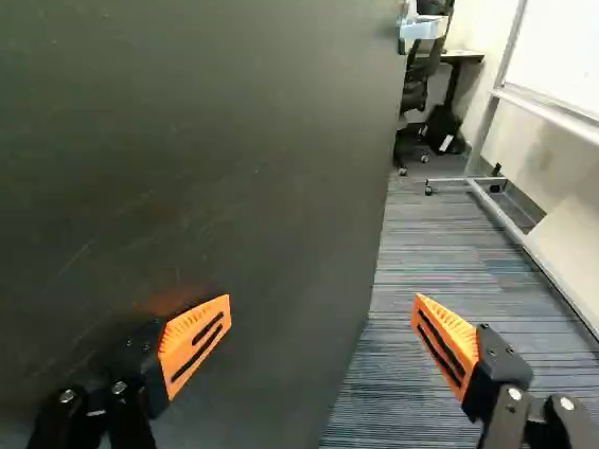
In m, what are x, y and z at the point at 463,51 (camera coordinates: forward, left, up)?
(2.311, -1.477, 1.555)

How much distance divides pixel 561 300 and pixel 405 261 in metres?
0.693

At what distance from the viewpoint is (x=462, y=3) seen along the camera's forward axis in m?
2.304

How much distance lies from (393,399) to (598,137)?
3.808 ft

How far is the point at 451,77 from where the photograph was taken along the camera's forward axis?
2.548 meters

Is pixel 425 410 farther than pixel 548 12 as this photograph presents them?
No

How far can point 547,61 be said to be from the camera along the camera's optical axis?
1.106 m

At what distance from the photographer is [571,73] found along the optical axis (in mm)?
978

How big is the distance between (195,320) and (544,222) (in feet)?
5.620

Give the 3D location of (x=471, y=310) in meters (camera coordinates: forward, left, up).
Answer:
(1.057, -0.763, -0.383)

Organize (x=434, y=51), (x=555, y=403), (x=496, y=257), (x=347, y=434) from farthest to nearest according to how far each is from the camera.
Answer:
(x=434, y=51)
(x=496, y=257)
(x=347, y=434)
(x=555, y=403)

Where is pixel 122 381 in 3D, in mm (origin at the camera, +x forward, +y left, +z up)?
(101, 73, -65)

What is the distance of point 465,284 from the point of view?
1.175m

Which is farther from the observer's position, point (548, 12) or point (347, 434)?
point (548, 12)

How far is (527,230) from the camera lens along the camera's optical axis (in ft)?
4.697

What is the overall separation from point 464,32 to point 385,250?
2.433 m

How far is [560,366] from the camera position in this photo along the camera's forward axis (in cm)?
83.6

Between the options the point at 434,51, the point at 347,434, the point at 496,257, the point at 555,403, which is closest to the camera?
the point at 555,403

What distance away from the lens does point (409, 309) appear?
3.583 ft

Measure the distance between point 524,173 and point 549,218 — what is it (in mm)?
546

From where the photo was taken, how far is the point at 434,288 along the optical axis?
1174 millimetres

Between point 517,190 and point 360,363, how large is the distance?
1646 mm

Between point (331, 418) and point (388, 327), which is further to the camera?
point (388, 327)
